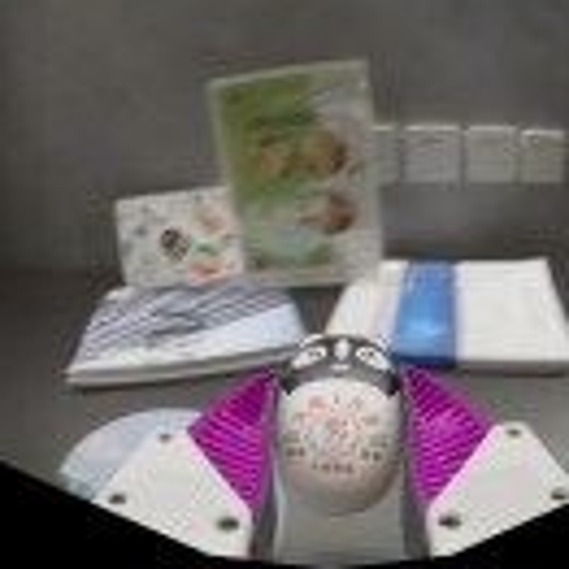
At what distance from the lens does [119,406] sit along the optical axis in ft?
1.277

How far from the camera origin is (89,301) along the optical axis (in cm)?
61.2

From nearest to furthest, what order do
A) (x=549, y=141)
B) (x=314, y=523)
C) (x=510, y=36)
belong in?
(x=314, y=523) < (x=510, y=36) < (x=549, y=141)

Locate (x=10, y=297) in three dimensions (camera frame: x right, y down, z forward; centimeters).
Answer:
(-57.7, 5.5, 63.7)

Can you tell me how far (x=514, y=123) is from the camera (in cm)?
49.0

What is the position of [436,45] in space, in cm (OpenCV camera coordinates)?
(22.4, -35.5, 45.6)

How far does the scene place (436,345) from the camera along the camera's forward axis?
1.310 feet

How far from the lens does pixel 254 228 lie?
557 millimetres

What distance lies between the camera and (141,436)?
1.132 ft

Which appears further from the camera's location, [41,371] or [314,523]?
[41,371]

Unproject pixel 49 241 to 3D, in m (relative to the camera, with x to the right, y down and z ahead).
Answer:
(-0.522, -0.072, 0.718)

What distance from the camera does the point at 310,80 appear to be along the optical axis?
441 millimetres

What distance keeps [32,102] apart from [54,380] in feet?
1.811

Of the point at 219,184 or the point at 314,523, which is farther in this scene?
the point at 219,184

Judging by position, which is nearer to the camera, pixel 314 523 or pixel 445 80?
pixel 314 523

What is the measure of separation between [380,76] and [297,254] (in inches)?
11.74

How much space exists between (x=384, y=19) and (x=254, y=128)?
0.261 meters

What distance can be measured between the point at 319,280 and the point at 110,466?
39.6 centimetres

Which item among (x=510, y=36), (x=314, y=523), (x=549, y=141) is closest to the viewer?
(x=314, y=523)

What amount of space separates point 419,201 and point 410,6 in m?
0.317

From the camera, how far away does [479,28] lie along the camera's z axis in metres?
0.427

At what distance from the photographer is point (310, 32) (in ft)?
1.563

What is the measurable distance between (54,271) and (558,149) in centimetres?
102.7
